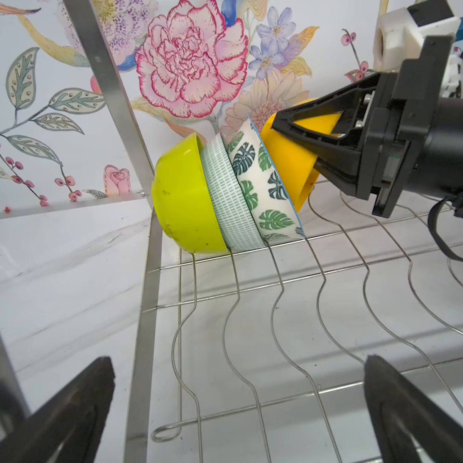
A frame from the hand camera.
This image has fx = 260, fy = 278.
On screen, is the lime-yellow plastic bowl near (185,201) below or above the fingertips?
above

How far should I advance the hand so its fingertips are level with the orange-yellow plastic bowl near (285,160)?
about 15.6 cm

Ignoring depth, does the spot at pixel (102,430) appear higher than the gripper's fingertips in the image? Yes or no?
no

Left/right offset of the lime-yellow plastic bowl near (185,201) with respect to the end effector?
left 4.0 cm

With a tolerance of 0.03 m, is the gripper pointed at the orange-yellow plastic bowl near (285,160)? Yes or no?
no

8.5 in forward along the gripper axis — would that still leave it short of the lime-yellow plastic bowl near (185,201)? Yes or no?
no

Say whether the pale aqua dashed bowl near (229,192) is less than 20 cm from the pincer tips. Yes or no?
yes

